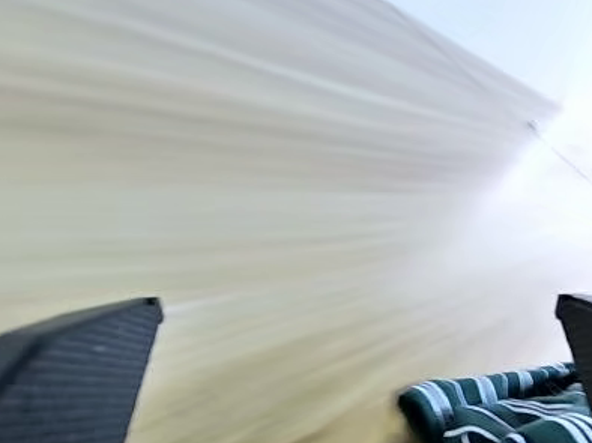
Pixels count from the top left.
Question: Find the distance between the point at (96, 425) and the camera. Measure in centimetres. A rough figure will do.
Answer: 7

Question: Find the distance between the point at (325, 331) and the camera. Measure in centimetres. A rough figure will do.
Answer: 19

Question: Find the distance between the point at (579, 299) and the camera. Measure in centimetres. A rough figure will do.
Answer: 9

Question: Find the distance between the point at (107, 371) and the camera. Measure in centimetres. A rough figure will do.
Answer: 8

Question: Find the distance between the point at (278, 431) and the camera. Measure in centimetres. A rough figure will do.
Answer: 14

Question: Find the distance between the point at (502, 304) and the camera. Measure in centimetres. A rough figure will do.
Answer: 27

